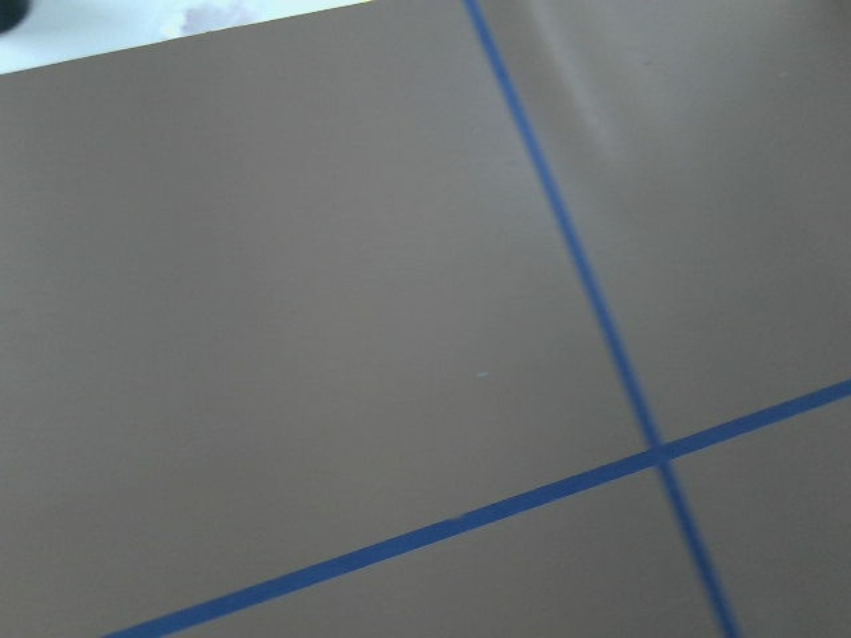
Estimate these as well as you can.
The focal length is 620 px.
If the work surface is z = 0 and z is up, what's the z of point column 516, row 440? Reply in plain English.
It's 0 mm up.
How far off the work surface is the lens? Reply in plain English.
The camera is at 382 mm.
